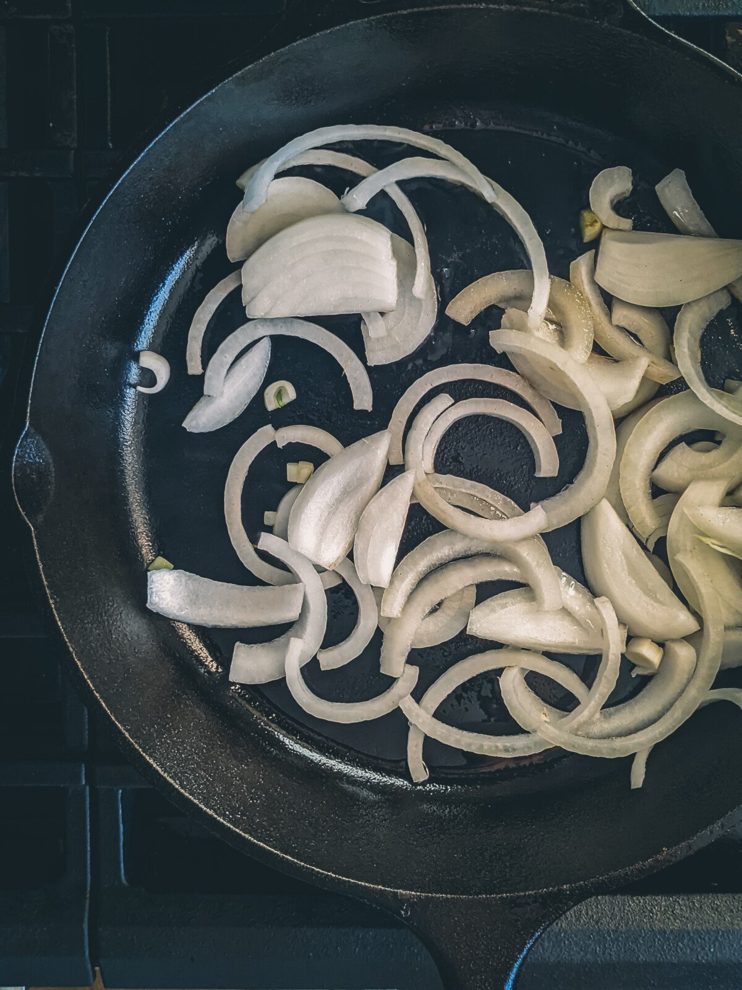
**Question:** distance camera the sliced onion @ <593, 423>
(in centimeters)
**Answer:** 32.7 cm

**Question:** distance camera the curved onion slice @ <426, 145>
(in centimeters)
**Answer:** 32.9 cm

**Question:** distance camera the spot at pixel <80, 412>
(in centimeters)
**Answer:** 33.2 cm

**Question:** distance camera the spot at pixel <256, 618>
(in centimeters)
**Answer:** 33.5 cm

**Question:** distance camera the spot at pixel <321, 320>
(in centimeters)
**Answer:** 33.7 cm

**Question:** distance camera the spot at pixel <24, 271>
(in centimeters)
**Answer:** 34.3 cm

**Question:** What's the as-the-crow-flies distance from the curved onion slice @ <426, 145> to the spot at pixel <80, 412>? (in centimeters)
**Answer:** 13.4 cm

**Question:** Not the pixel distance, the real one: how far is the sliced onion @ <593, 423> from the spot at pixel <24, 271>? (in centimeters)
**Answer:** 18.5 cm

